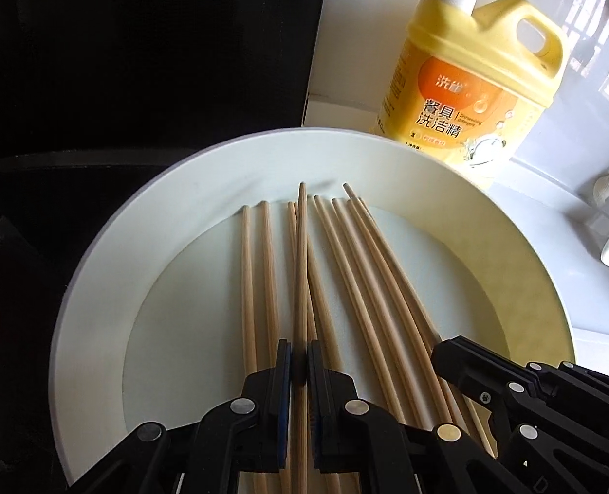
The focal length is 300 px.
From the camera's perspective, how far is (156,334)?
0.495 ft

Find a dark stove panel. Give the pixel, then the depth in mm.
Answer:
(104, 70), 175 mm

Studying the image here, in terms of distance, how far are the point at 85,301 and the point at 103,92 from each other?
0.198m

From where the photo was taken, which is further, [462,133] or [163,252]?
[462,133]

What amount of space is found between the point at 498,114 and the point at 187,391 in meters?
0.289

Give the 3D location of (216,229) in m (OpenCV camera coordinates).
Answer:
(-0.058, -0.012, 0.194)

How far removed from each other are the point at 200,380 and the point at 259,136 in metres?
0.143

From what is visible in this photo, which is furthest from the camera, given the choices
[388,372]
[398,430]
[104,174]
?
[104,174]

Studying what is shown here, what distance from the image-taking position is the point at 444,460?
5.3cm

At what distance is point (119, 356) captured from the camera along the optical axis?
0.442ft

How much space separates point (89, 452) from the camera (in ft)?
0.259

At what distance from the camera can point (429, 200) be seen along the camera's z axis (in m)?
0.206

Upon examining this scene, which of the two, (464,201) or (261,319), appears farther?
(464,201)

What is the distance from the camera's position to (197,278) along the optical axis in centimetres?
17.3

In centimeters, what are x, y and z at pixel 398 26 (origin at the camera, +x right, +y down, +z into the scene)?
(8.8, -20.9, 21.3)

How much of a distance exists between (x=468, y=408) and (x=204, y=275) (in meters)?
0.177

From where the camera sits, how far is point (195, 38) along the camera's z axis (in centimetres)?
16.5

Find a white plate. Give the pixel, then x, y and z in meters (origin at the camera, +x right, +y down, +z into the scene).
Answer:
(104,290), at (-0.099, 0.019, 0.123)

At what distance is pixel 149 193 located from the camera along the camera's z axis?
5.46 inches

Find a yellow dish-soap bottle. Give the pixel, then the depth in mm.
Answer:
(469, 89), 173 mm
